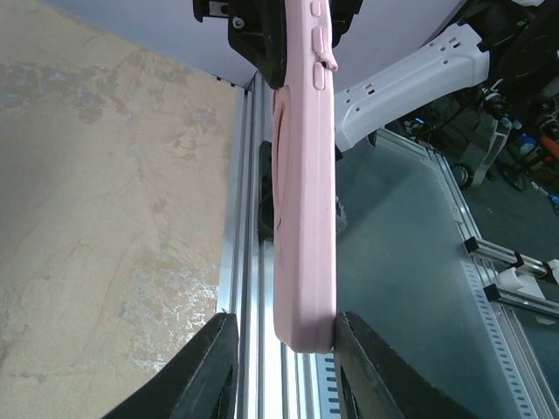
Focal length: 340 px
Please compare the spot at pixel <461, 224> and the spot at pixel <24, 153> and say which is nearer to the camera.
The spot at pixel <24, 153>
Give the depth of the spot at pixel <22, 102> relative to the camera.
Approximately 41.4 cm
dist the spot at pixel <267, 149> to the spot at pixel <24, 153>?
Approximately 34.1 cm
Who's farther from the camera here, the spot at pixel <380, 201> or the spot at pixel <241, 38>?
The spot at pixel <380, 201>
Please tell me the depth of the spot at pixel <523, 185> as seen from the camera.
Approximately 364.6 cm
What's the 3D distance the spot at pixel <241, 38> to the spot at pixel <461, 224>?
Approximately 76.3 cm
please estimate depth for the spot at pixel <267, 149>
Approximately 58.9 cm
